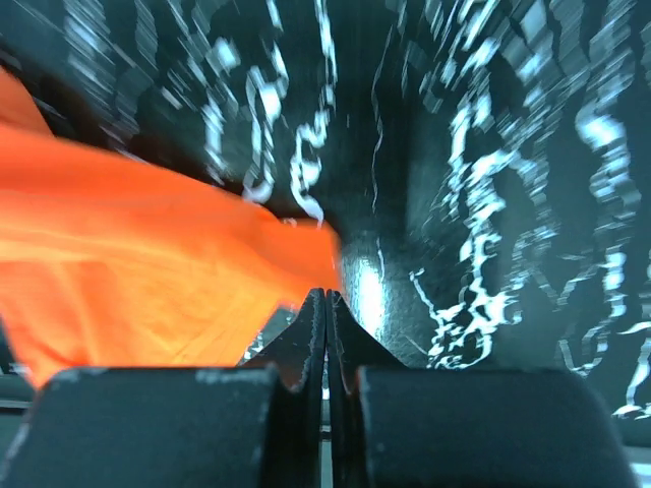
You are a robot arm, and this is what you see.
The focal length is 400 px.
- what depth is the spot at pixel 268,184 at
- 32.3 centimeters.
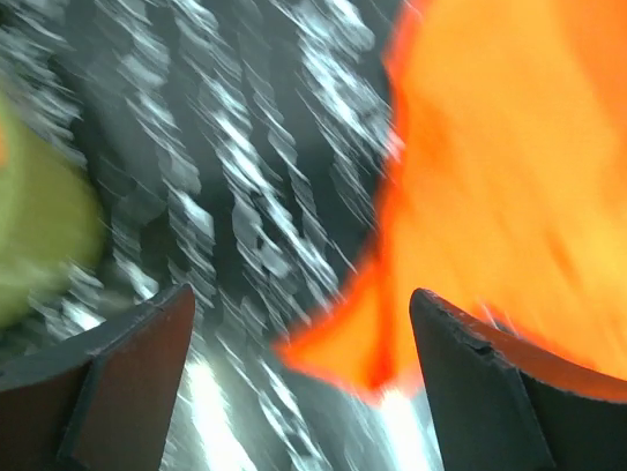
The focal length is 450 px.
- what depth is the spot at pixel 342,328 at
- 37.6 centimeters.
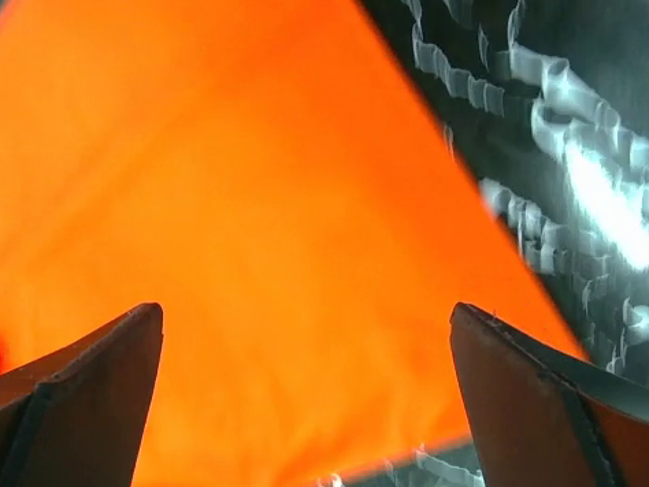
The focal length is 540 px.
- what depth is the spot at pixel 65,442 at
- 9.1 centimeters.
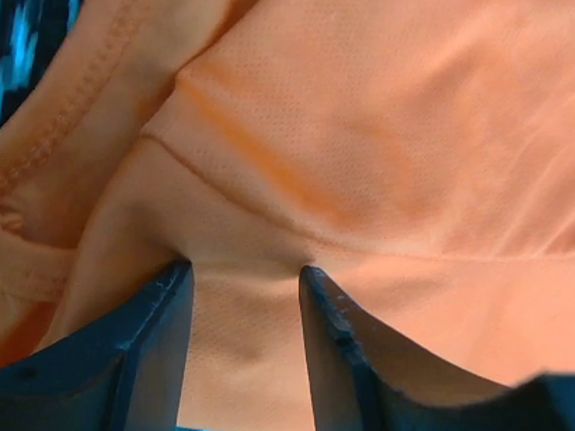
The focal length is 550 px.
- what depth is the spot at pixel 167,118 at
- 12.2 centimeters.
